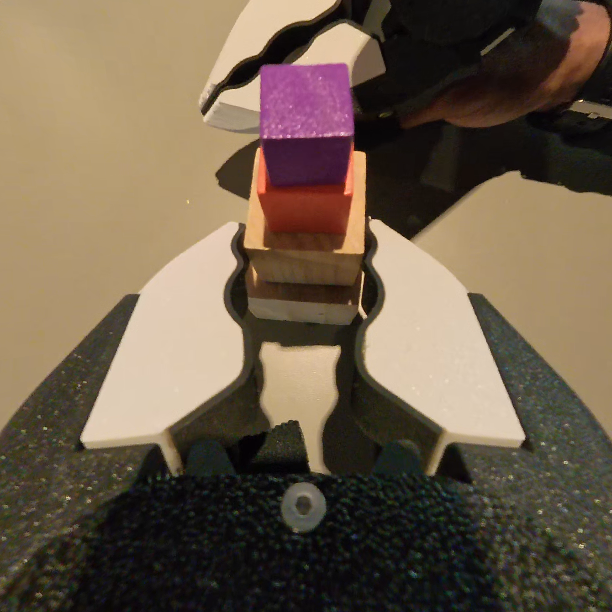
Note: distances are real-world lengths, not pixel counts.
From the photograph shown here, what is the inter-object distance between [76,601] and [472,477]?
0.054 meters

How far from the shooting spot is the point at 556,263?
0.204 meters

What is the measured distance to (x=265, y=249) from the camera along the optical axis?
4.47 inches

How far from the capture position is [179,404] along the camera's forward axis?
0.230ft

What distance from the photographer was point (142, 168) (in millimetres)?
221

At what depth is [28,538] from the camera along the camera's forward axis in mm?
54

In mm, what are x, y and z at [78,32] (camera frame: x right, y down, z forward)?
(-166, -201, 243)

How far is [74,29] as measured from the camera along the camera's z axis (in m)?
0.243

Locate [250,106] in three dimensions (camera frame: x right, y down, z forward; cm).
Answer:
(-2.5, -8.9, 15.2)

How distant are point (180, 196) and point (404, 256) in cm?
16.1

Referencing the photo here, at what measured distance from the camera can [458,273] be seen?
0.204m

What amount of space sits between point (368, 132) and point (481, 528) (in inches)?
8.74

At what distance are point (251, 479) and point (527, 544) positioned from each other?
0.122 ft

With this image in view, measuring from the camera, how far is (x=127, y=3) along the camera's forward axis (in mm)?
248

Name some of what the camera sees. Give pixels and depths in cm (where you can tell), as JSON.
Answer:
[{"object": "light wooden cube", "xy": [308, 262], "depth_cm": 12.2}, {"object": "red cube", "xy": [305, 208], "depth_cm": 9.9}, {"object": "biggest wooden cube", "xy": [303, 309]}, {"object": "purple cube", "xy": [305, 123], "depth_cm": 7.4}]
